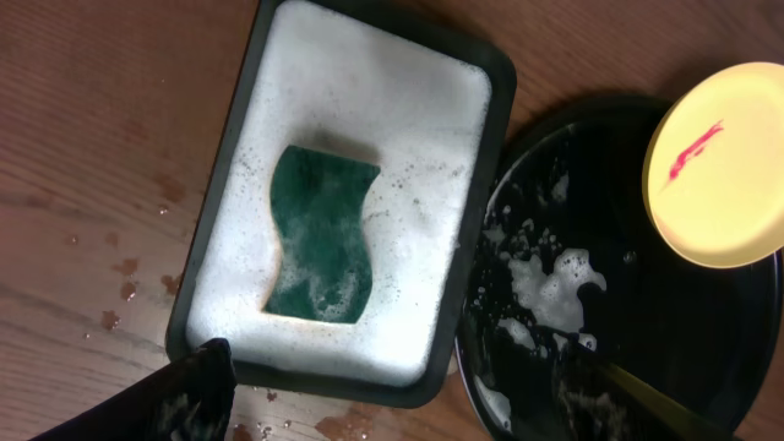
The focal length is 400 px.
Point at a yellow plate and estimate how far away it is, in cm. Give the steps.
Position in the image: (714, 161)
Edges: (713, 75), (713, 266)
Size in the image = 266 - 75 = 191 px
True size ≈ 17.5 cm
Distance = focal length * true size / size in the image = 400 * 17.5 / 191 = 36.6 cm
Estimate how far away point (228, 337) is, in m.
0.274
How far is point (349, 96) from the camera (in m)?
0.293
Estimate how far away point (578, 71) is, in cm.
35.6
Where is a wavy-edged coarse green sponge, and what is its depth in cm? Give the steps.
Position in the image: (322, 181)
Edges: (316, 318), (326, 155)
Size in the image = sqrt((326 - 316)^2 + (318 - 155)^2) = 163 px
True size ≈ 11.4 cm
Distance = focal length * true size / size in the image = 400 * 11.4 / 163 = 28.0 cm
